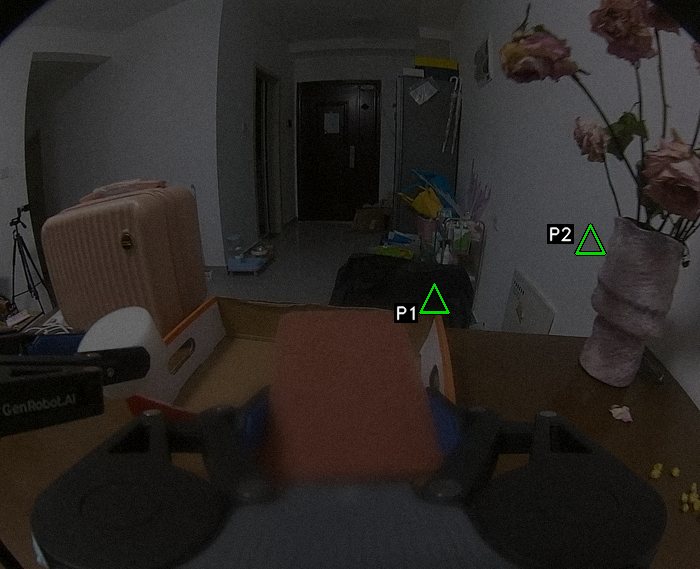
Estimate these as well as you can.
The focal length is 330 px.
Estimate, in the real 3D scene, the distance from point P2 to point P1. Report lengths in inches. 22.8 inches.
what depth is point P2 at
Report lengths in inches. 28.6 inches.
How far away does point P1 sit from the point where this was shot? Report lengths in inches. 44.3 inches.
